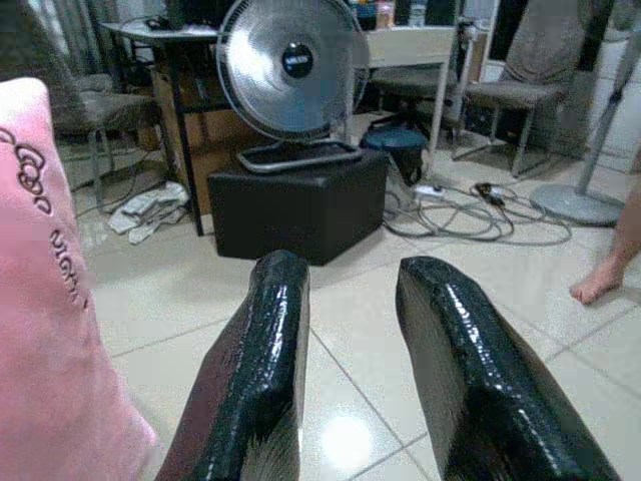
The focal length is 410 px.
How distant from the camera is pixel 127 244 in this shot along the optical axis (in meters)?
1.417

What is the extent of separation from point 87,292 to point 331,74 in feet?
3.282

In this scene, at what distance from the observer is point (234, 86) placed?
1.147m

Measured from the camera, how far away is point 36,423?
30.9cm

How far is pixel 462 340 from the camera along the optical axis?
6.5cm

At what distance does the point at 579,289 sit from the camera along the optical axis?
114.6cm

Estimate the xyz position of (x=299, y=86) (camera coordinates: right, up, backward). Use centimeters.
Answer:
(-5.8, 43.4, -117.5)

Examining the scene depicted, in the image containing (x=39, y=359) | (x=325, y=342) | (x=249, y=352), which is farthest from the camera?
(x=325, y=342)

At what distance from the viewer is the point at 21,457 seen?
0.305 metres

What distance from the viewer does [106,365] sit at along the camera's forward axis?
399 mm

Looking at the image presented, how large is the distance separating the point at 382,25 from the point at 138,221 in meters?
1.152

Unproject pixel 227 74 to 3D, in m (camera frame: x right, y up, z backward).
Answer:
(-0.262, 0.460, -1.152)

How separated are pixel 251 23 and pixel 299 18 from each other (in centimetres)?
13.5

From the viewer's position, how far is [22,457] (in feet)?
1.003

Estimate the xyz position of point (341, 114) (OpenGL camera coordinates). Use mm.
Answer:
(63, 370, -1233)

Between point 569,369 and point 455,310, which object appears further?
point 569,369

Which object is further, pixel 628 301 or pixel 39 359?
pixel 628 301

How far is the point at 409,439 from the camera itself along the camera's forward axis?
809 millimetres

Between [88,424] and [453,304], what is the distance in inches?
16.09

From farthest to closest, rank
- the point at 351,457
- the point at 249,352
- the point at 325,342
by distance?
1. the point at 325,342
2. the point at 351,457
3. the point at 249,352

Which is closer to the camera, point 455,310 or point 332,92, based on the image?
point 455,310

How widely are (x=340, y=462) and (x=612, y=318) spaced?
2.713 ft

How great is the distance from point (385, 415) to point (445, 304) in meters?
0.868
